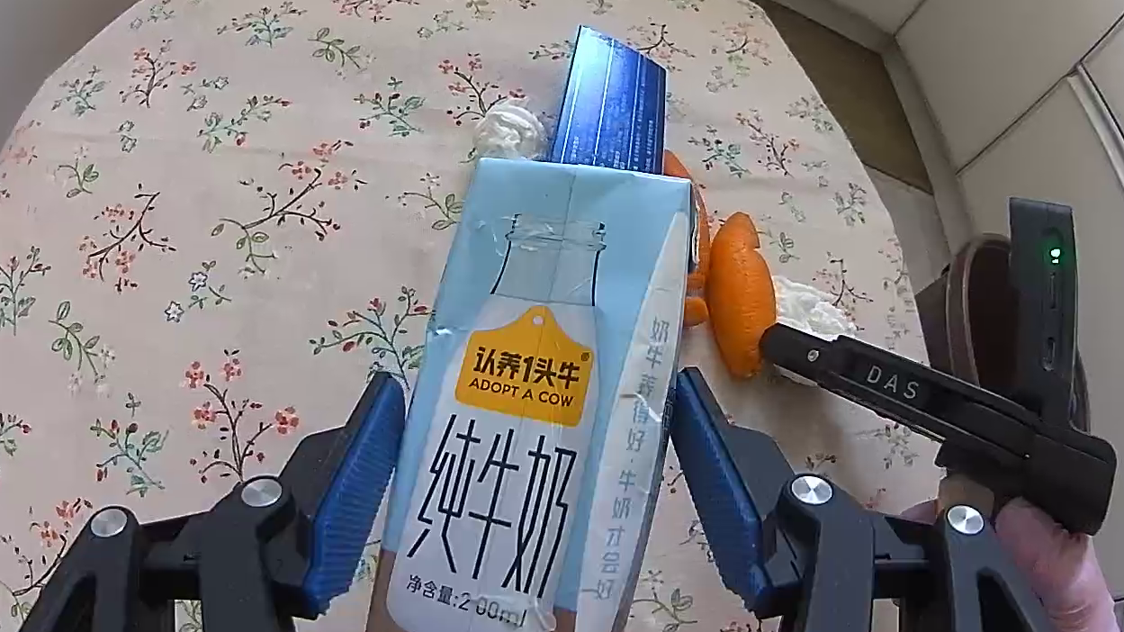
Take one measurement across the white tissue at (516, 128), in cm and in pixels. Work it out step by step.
Physical span ~ 3.4 cm
Opposite edges: (475, 127), (544, 130)
Apparent span = sqrt((544 - 475)**2 + (130 - 127)**2) = 69 px
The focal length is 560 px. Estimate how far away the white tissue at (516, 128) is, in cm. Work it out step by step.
Distance = focal length * physical span / apparent span = 560 * 3.4 / 69 = 27.6 cm
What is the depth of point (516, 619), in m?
0.084
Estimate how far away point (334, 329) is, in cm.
22.7
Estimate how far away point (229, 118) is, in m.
0.262
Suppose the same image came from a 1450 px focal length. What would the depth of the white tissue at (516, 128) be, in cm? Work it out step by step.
Distance = focal length * physical span / apparent span = 1450 * 3.4 / 69 = 71.4 cm
